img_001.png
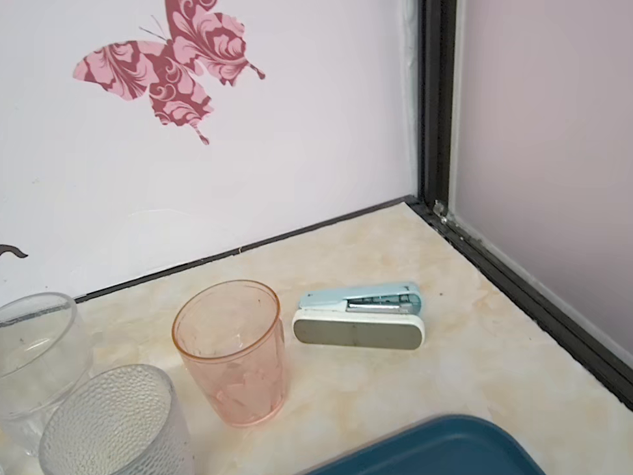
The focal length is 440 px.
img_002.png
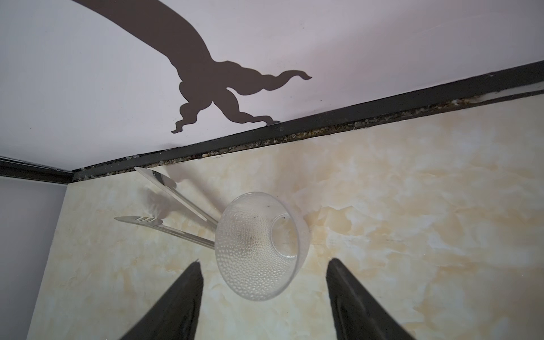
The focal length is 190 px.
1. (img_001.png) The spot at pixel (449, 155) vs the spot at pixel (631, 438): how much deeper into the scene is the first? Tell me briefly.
Close to 283 millimetres.
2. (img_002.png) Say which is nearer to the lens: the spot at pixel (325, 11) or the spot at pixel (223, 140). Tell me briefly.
That would be the spot at pixel (325, 11).
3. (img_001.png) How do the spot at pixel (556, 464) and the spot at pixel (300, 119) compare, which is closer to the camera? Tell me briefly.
That would be the spot at pixel (556, 464).
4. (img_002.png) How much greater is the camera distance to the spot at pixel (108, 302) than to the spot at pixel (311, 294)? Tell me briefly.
127 millimetres farther.
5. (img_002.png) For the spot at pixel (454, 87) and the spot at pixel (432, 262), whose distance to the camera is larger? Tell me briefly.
The spot at pixel (454, 87) lies farther out.
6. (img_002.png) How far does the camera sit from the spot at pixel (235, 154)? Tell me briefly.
Roughly 306 millimetres.
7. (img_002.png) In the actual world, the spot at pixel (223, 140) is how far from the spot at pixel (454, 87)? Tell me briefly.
It comes to 319 millimetres.
